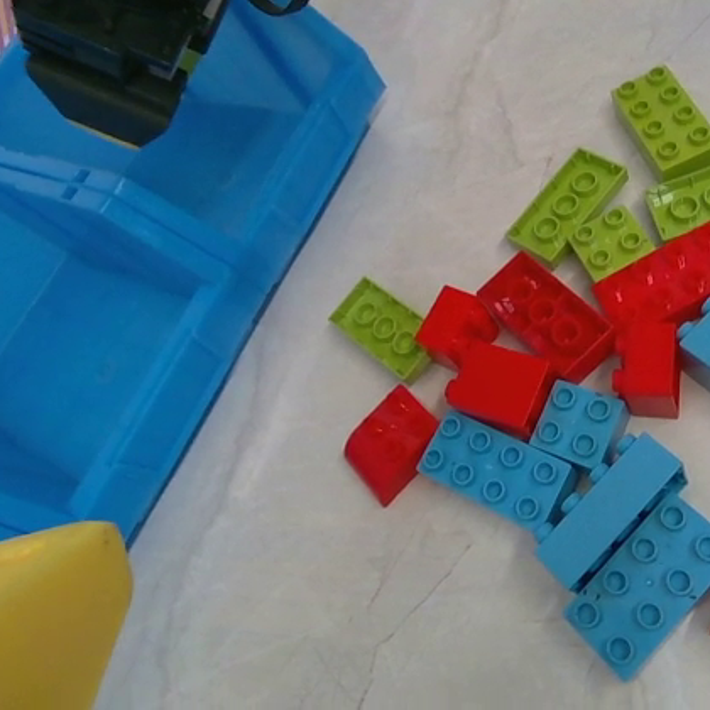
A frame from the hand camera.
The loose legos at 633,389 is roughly 2.5 cm across.
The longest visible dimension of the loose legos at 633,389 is 4.1 cm.
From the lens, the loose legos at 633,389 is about 26.7 cm away.
